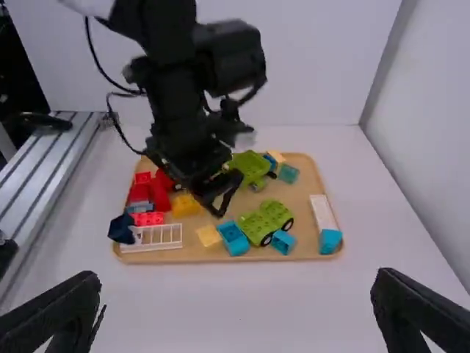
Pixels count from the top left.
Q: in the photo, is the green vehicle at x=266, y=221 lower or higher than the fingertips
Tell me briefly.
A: The green vehicle at x=266, y=221 is higher in the photo.
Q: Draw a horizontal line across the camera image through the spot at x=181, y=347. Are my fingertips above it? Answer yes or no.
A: Yes.
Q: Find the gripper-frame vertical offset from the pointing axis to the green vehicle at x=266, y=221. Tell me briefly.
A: You'd move 8.0 inches down.
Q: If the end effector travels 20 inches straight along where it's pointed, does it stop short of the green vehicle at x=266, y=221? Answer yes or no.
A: no
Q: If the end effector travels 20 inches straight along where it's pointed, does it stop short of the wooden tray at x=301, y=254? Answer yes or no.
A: no
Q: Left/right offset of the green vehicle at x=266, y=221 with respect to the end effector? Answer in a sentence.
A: The left/right gap between the gripper fingers and the green vehicle at x=266, y=221 measures 1.9 inches to the right.
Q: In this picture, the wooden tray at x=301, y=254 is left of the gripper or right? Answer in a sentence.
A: With respect to the fingers, the wooden tray at x=301, y=254 is located on the right.
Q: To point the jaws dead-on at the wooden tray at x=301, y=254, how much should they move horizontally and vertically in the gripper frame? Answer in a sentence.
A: Move the gripper 4.1 inches to the right and 9.4 inches down.
